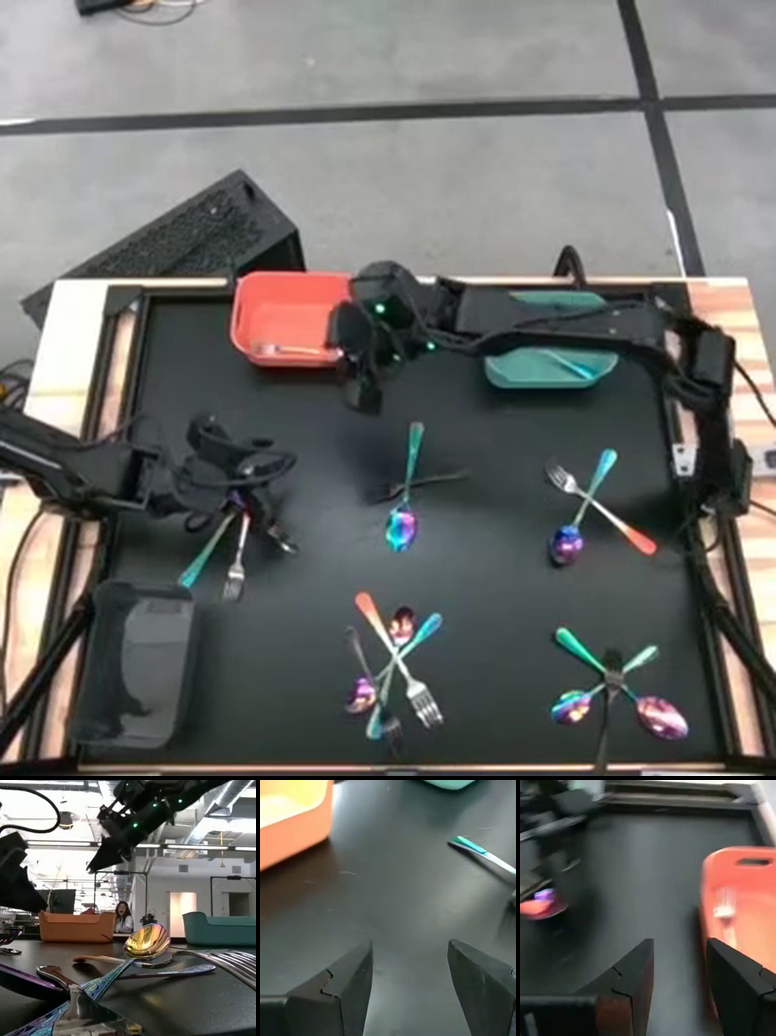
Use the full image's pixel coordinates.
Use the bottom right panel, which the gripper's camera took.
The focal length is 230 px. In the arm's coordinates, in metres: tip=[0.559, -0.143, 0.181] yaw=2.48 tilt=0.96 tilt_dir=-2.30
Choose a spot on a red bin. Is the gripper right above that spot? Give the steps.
Red bin: pixel (723, 909)
Going straight down, the gripper lands at: (650, 1015)
Error right in the picture: about 0.091 m
Error up in the picture: about 0.123 m
Picture right, in the arm's axes = (cos(yaw), sin(yaw)) = (cos(2.48), sin(2.48)) = (-0.789, 0.614)
Picture up, in the arm's axes = (-sin(yaw), cos(yaw)) = (-0.614, -0.789)
Move = error right * picture right + error up * picture up = 0.091 * (-0.789, 0.614) + 0.123 * (-0.614, -0.789) = (-0.147, -0.041) m
Goal = tip + move = (0.559, -0.143) + (-0.147, -0.041) = (0.412, -0.184) m
Distance to move = sqrt((-0.147)^2 + (-0.041)^2) = 0.153 m
Lined up (within 0.02 m)? 0.153 >= 0.02, so no
